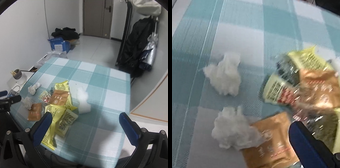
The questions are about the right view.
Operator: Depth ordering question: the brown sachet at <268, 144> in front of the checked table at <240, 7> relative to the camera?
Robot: Yes
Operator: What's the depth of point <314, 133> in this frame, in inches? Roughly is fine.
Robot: Its depth is about 7 inches.
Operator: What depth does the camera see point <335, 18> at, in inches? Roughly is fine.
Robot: I'd say 14 inches.
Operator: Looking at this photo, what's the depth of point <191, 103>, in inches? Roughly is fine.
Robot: It's roughly 7 inches from the lens.
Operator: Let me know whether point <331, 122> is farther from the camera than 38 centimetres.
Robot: No
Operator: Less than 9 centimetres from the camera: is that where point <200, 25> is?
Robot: No
